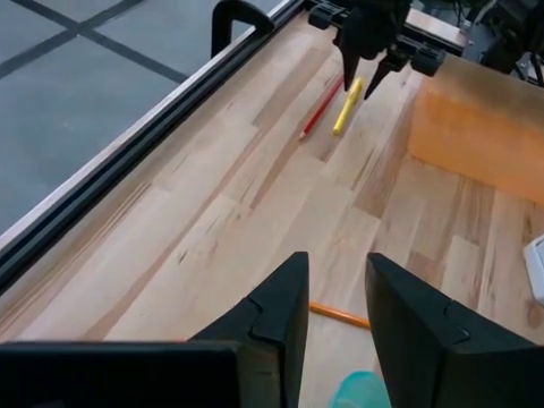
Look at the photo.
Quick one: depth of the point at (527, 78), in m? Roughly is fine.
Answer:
0.59
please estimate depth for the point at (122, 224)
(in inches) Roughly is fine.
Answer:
15
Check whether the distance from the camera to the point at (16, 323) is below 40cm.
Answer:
yes
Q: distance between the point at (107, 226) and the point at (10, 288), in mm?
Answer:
91
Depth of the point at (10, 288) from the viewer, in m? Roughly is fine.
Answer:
0.34
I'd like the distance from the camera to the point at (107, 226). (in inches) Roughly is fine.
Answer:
15
